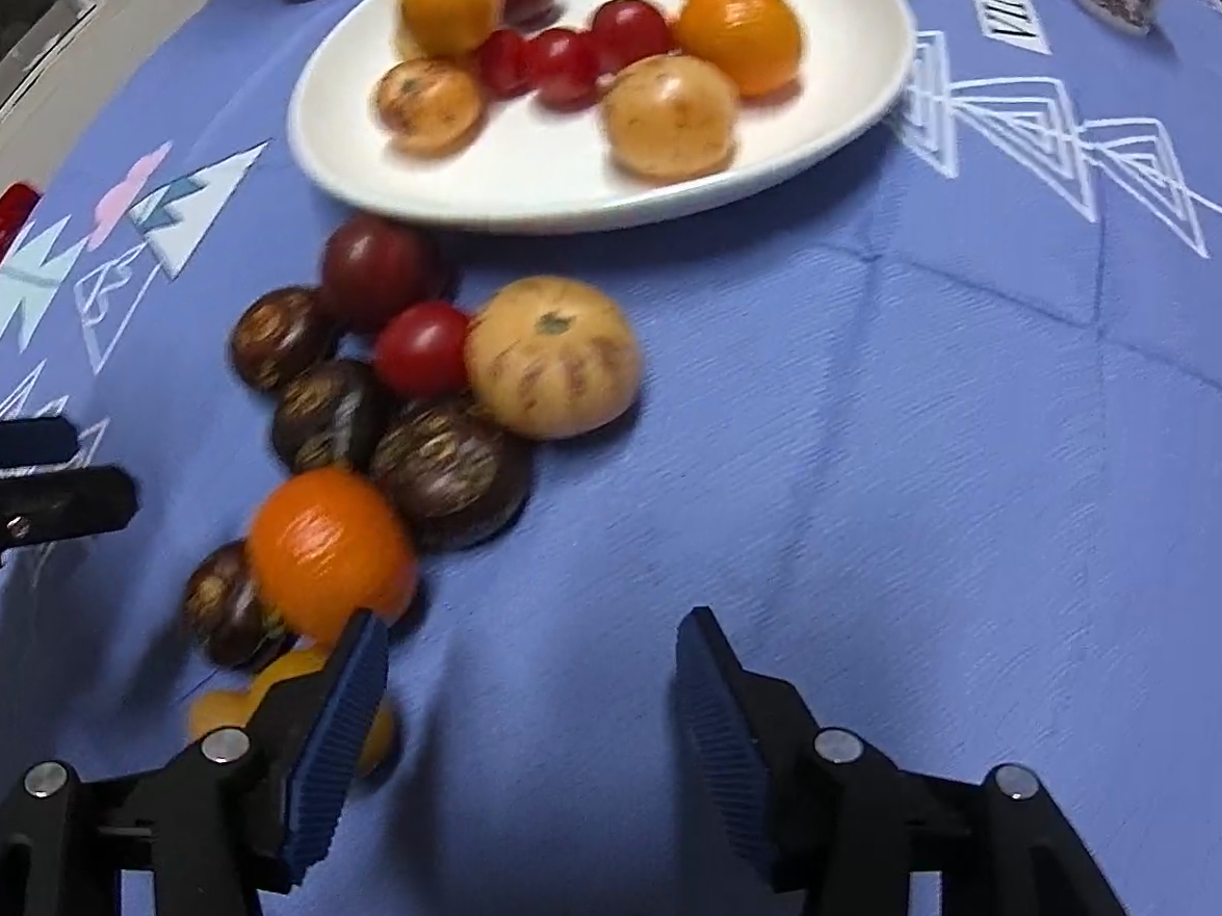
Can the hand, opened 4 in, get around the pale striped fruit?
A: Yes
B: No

A

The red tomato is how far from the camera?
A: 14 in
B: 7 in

B

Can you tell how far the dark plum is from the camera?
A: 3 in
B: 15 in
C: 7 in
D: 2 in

C

